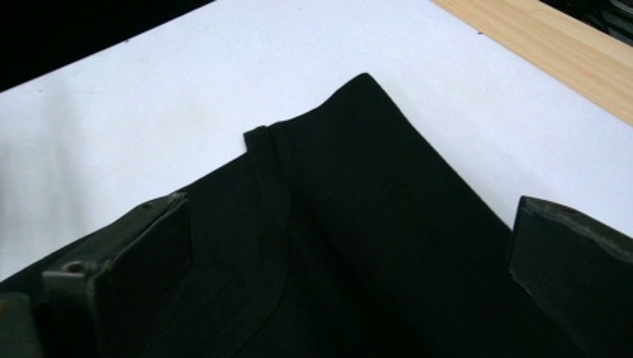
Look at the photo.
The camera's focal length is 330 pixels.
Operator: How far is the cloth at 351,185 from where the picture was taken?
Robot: roughly 7.8 inches
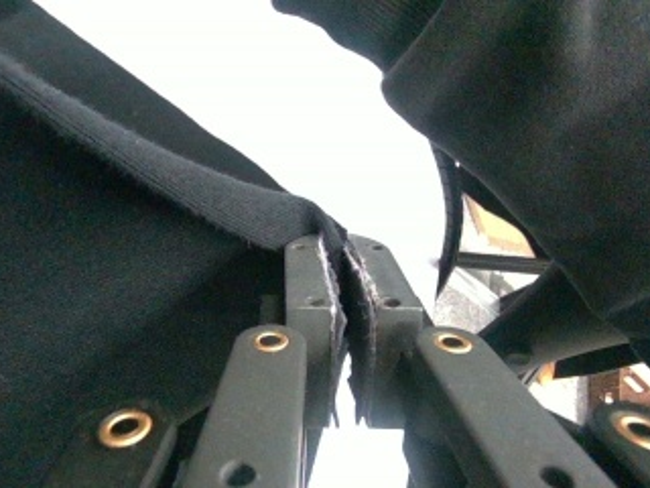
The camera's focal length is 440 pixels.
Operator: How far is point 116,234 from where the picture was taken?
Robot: roughly 6.4 inches
